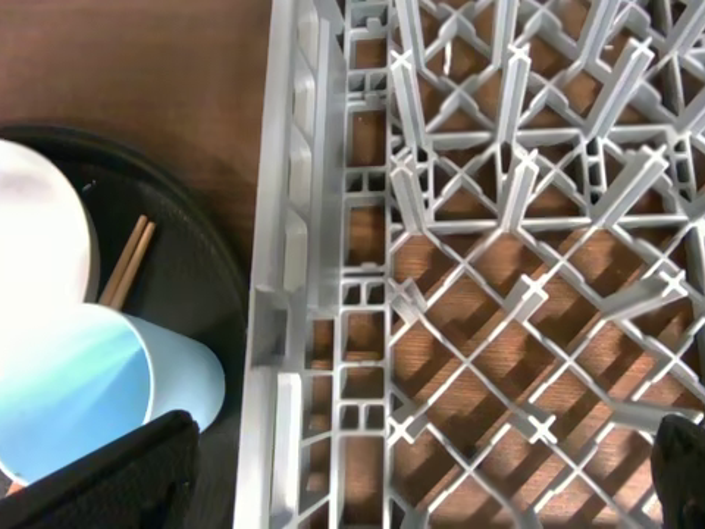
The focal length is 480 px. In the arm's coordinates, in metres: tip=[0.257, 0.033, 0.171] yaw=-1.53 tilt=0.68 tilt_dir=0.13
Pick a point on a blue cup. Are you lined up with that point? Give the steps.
Blue cup: pixel (109, 369)
Where the gripper would land if it went straight down: (447, 404)
Error right in the image ≈ -0.181 m
Error up in the image ≈ 0.017 m
Image right, in the arm's axes = (cos(yaw), sin(yaw)) = (cos(-1.53), sin(-1.53)) = (0.041, -0.999)
Image up, in the arm's axes = (-sin(yaw), cos(yaw)) = (0.999, 0.041)
Move = error right × image right + error up × image up = -0.181 × (0.041, -0.999) + 0.017 × (0.999, 0.041) = (0.010, 0.182) m
New position = tip + move = (0.257, 0.033) + (0.010, 0.182) = (0.267, 0.215) m
Distance to move = √(0.010² + 0.182²) = 0.182 m
Lined up (within 0.02 m)? 0.182 ≥ 0.02, so no
